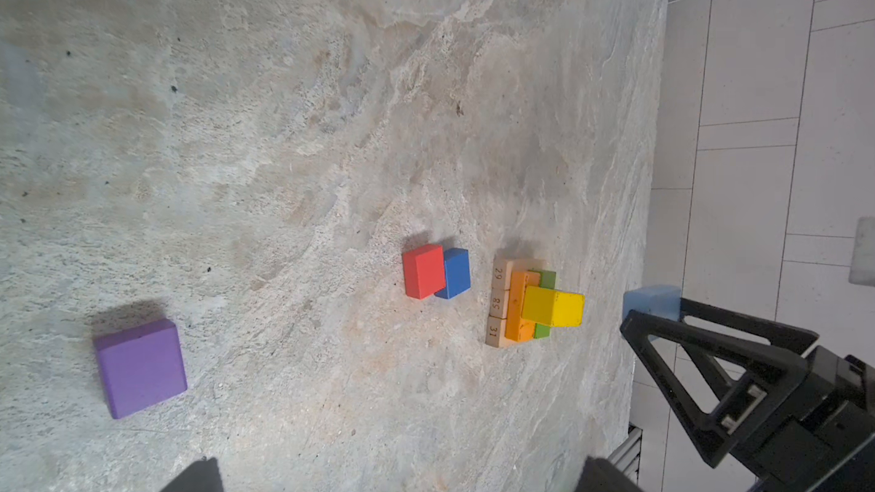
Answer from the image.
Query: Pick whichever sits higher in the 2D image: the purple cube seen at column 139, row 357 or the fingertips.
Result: the purple cube seen at column 139, row 357
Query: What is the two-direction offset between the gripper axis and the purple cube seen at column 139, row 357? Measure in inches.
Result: 4.2in to the left, 1.2in down
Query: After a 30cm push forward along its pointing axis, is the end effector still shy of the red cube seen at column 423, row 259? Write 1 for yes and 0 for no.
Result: 0
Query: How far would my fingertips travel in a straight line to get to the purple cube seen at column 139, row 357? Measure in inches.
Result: approx 5.3in
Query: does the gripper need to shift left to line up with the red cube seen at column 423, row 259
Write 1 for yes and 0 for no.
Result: 0
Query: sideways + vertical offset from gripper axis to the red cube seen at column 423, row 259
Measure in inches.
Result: 0.8in to the right, 2.1in down
